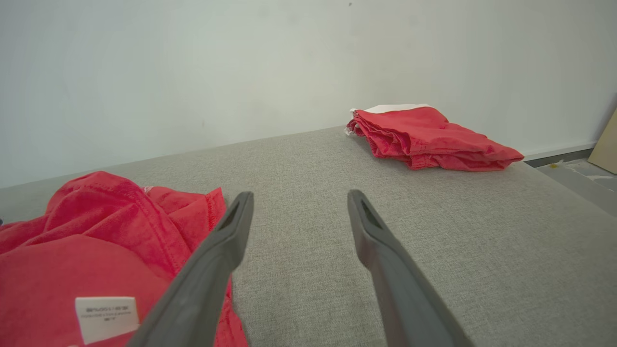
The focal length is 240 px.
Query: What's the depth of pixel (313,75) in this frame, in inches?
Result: 21.7 in
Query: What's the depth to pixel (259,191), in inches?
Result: 10.8 in
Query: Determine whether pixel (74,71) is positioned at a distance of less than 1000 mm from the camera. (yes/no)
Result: yes
